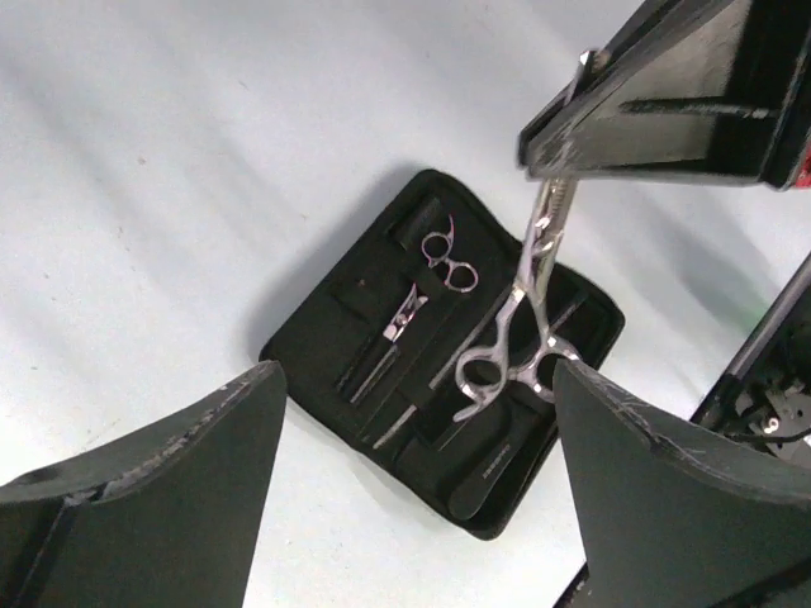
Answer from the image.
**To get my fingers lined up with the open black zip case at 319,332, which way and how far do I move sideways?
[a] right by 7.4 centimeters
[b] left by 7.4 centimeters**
b

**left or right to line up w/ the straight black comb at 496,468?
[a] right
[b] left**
a

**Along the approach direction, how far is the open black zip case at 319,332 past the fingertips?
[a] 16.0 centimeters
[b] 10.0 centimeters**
a

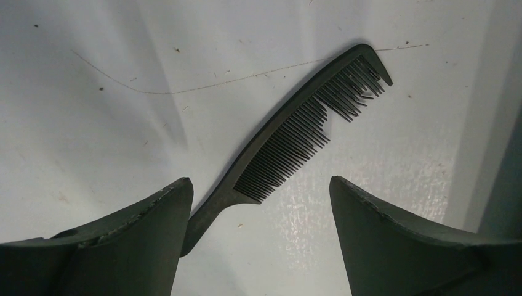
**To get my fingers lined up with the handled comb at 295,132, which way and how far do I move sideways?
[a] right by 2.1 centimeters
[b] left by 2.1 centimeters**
a

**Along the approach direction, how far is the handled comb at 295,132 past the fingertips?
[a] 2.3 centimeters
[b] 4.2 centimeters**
a

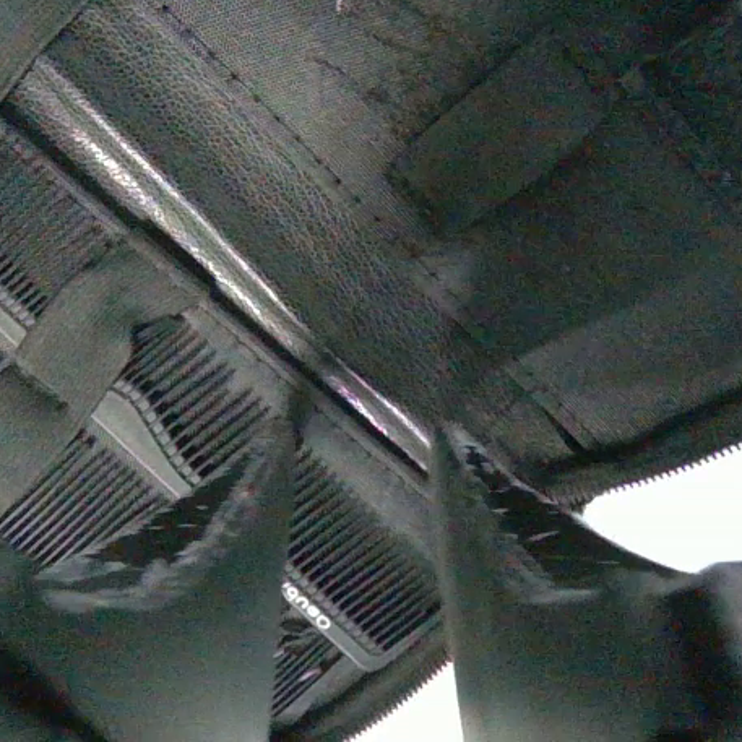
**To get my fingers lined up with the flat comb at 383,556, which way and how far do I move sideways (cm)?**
Right by 0.5 centimeters

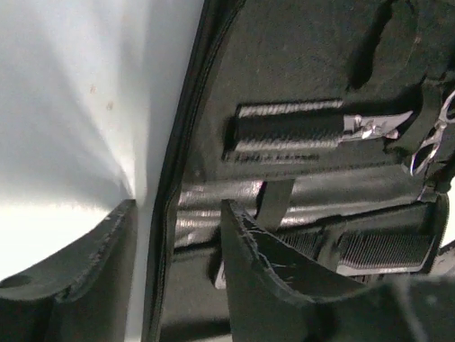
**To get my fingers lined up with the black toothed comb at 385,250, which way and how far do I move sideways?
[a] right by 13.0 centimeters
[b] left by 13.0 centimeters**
a

